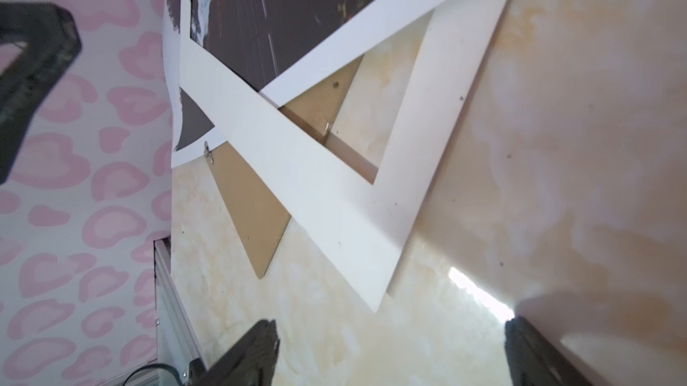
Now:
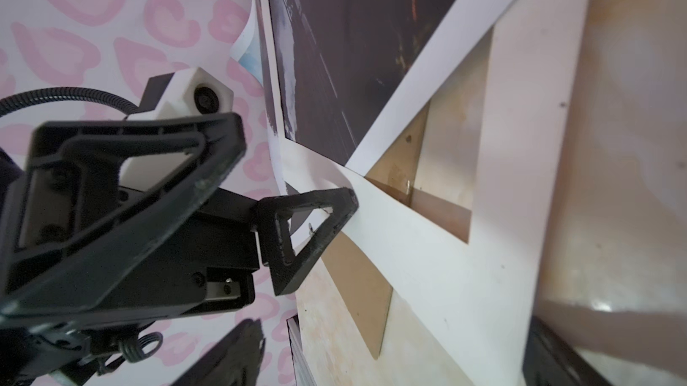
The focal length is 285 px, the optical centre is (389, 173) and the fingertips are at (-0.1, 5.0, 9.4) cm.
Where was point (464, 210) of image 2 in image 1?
[370, 159]
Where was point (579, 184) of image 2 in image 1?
[454, 156]
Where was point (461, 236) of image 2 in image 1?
[368, 177]
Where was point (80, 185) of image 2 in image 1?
out of view
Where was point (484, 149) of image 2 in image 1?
[401, 114]
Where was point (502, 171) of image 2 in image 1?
[411, 135]
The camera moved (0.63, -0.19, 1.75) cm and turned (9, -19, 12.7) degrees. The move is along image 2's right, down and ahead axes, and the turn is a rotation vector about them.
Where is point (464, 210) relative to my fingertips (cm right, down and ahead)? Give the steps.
Same point in image 1: (370, 159)
Lens distortion: small, but non-square pixels can throw off triangulation
Depth by eye ≈ 11.2 cm
Right of the camera = (x - centre x) * depth / focal length = (464 - 389) * 11.2 / 285 = 2.9 cm
Down from the camera = (y - centre y) * depth / focal length = (210 - 173) * 11.2 / 285 = 1.5 cm
From the fingertips = (right, down, depth) - fingertips = (2.9, 1.5, 11.2) - (-0.1, 5.0, 9.4) = (3.0, -3.5, 1.8) cm
Between the fingers? no
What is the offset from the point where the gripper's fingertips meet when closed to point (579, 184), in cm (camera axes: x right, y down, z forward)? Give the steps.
Same point in image 1: (454, 156)
Lens distortion: small
With the camera's turn undone = (454, 156) rotated by (-9, 19, -12.7) degrees = (564, 174)
Shift in x = 564 - 579 = -15 px
Pixels from centre = 564 - 389 = 175 px
Depth = (focal length * move right - pixels from centre * move ahead) / shift = (285 * 0.63 - 175 * 1.75) / (-15) = (179.55 - 306.25) / (-15) = -126.7 / (-15) = 8.4 cm
Right of the camera = (x - centre x) * depth / focal length = (579 - 389) * 8.4 / 285 = 5.6 cm
Down from the camera = (y - centre y) * depth / focal length = (184 - 173) * 8.4 / 285 = 0.3 cm
From the fingertips = (right, down, depth) - fingertips = (5.6, 0.3, 8.4) - (-0.1, 5.0, 9.4) = (5.7, -4.7, -1.0) cm
Between the fingers? no
